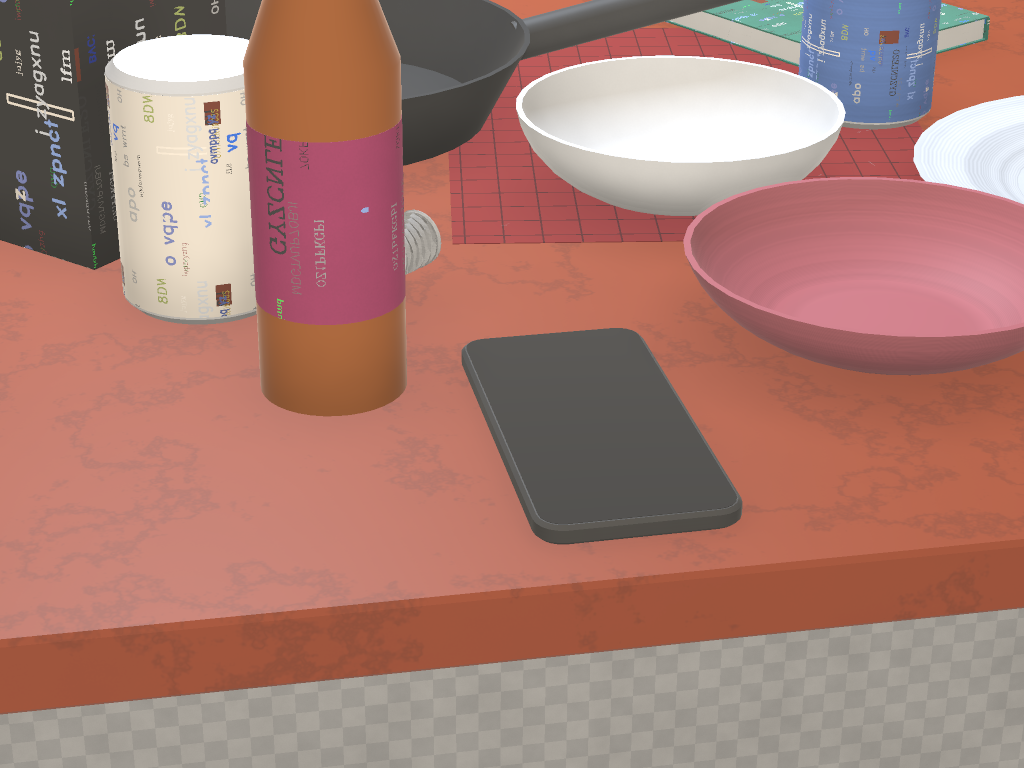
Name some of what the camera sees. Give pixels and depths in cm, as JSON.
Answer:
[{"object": "can", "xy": [182, 178], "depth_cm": 87.8}, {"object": "phone", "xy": [597, 437], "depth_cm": 80.2}]

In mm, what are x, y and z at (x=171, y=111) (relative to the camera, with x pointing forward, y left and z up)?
(865, 140, 112)

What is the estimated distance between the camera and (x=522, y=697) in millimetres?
1937

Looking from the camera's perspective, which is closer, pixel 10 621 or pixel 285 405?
pixel 10 621

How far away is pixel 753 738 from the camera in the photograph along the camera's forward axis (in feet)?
6.593

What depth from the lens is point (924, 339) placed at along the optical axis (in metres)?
0.813

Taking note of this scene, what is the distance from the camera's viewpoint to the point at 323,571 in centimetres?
72.9

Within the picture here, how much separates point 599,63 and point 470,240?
0.157m

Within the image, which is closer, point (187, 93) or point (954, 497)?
point (954, 497)

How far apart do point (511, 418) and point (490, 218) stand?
0.748 feet

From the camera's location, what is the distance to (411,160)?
108.8cm

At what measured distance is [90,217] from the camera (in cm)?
95.3

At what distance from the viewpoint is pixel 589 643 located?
733 mm

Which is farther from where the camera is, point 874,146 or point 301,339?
point 874,146

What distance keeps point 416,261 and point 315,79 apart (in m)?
0.164

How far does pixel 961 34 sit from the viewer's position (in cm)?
127.5

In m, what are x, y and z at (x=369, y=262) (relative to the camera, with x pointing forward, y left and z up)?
(0.811, 0.055, 0.047)

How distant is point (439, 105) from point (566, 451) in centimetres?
32.5
